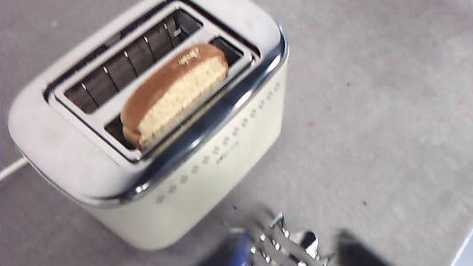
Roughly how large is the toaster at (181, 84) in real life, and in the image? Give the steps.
Physical span ≈ 25.4 cm
Endpoints: (69, 197), (259, 7)
Span in the image = √((259 − 69)² + (197 − 7)²) = 269 px
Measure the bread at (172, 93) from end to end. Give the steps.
Physical span ≈ 10.7 cm
Endpoints: (124, 135), (221, 51)
Span in the image = √((221 − 124)² + (135 − 51)²) = 128 px
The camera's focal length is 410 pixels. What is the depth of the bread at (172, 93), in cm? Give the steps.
Depth = focal length × physical span ÷ span in the image = 410 × 10.7 ÷ 128 = 34.3 cm
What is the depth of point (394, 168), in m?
0.553
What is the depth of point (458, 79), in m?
0.624
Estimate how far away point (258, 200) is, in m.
0.522
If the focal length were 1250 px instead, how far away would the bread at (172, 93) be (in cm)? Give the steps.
Depth = focal length × physical span ÷ span in the image = 1250 × 10.7 ÷ 128 = 104.5 cm
